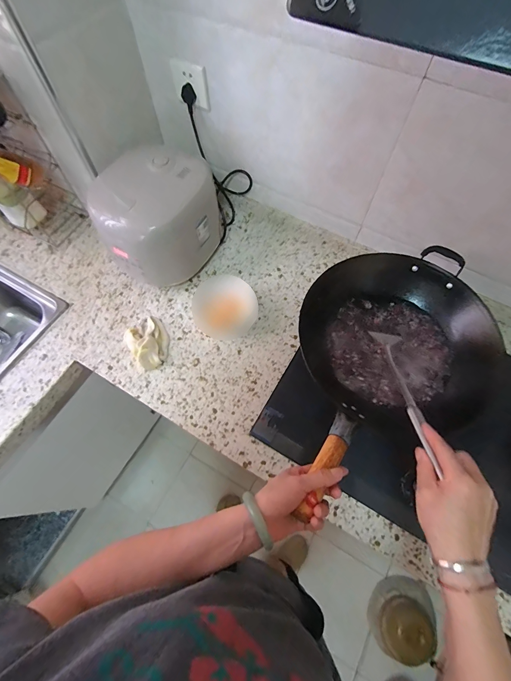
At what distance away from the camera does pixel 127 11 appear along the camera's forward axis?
2.012 feet

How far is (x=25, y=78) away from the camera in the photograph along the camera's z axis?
563 millimetres

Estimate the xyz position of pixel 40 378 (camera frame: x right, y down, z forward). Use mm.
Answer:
(-465, 82, 672)

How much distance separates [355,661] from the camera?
1.054m

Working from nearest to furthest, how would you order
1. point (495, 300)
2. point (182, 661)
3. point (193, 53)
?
point (182, 661), point (193, 53), point (495, 300)

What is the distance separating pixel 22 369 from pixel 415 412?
772 mm

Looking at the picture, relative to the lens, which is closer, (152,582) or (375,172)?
(152,582)

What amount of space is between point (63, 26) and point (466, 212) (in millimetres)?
807

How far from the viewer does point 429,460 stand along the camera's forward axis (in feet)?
1.224

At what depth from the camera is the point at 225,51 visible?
0.584 m

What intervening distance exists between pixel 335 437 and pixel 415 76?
560mm

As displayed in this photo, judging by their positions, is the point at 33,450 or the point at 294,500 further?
the point at 33,450

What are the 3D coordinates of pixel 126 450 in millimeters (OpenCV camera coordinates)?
(-530, 450, 1268)

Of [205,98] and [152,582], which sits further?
[205,98]

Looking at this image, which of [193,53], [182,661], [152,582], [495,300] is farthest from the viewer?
[495,300]

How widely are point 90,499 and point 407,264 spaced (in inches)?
52.27

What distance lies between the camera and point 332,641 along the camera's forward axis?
1097mm

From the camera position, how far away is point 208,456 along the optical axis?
133.7cm

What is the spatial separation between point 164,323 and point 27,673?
594mm

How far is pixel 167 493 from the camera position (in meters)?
1.287

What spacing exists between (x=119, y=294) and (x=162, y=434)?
0.753 metres

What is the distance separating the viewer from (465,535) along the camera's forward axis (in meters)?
0.306

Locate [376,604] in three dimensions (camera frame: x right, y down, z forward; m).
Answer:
(0.427, 0.930, 1.092)
